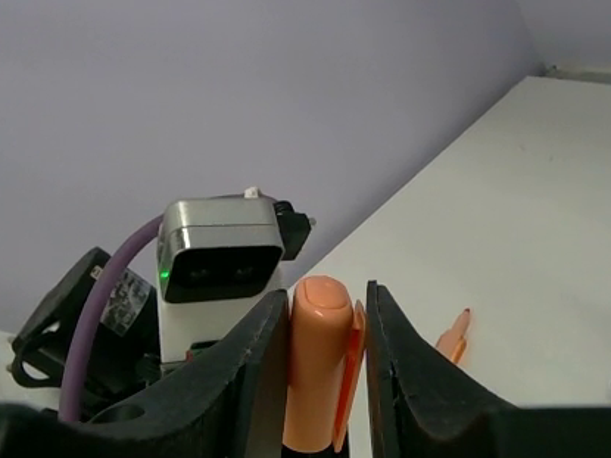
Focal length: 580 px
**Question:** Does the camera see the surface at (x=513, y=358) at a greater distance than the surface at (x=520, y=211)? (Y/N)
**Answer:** N

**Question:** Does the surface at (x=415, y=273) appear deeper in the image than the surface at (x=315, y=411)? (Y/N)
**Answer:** Y

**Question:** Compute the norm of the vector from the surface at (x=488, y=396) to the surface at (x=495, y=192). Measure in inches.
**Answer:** approx. 25.0 inches

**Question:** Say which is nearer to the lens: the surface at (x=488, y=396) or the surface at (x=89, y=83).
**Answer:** the surface at (x=488, y=396)

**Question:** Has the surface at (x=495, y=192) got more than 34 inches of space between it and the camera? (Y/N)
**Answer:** N

